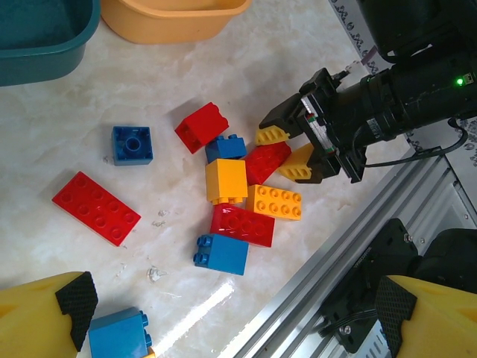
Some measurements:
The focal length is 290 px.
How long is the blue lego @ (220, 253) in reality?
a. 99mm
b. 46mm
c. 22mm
b
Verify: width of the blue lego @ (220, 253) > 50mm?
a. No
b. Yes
a
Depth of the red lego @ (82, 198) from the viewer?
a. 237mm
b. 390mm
a
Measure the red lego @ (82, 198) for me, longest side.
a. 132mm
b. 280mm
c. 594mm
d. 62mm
d
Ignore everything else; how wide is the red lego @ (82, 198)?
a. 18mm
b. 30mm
b
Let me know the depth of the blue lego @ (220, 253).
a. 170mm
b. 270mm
b
